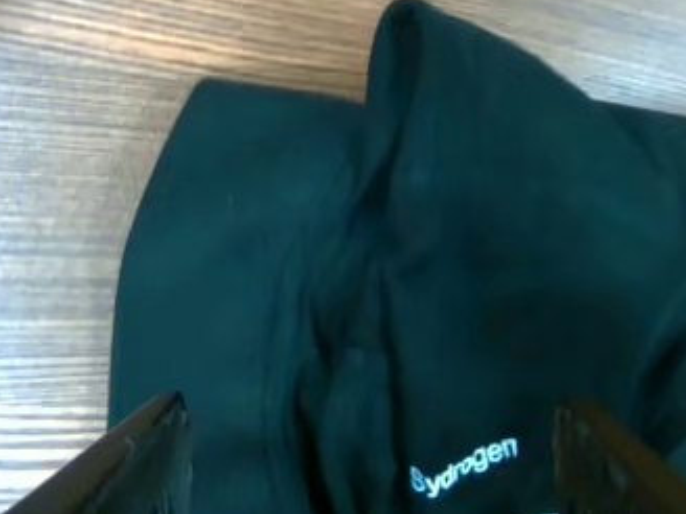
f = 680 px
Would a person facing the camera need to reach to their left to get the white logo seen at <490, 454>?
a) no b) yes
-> b
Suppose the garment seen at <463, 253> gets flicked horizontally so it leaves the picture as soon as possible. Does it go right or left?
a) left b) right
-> b
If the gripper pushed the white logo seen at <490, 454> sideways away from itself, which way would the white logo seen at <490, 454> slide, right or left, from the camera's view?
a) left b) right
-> b
